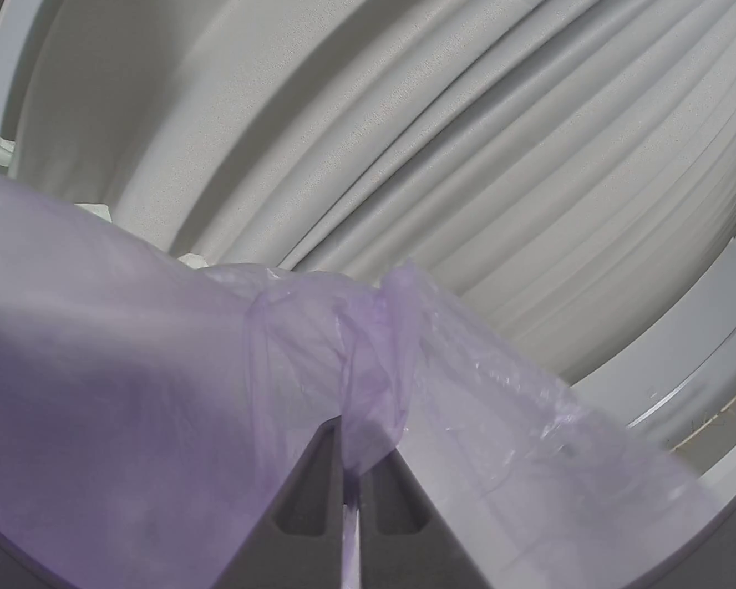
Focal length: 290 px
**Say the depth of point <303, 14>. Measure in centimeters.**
Approximately 20.1 cm

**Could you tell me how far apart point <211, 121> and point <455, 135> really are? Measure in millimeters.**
Approximately 291 mm

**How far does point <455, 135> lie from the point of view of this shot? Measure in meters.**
Approximately 0.325 m

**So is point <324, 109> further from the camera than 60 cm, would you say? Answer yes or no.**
No

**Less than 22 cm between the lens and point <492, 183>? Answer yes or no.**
No

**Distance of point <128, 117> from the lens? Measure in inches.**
Approximately 9.7 in

